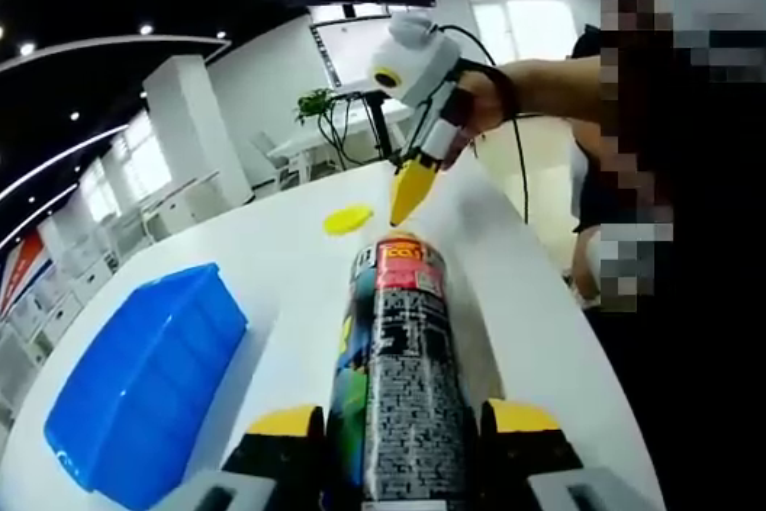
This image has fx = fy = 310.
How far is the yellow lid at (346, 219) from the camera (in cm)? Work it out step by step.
True size ~ 7.3 cm
Opposite edges: (324, 227), (373, 211)
Apparent size = sqrt((373 - 324)**2 + (227 - 211)**2) = 52 px
Depth = focal length * true size / apparent size = 310 * 7.3 / 52 = 43.5 cm
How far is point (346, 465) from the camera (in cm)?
7.8
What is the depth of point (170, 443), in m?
0.14
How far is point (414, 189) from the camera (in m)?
0.25
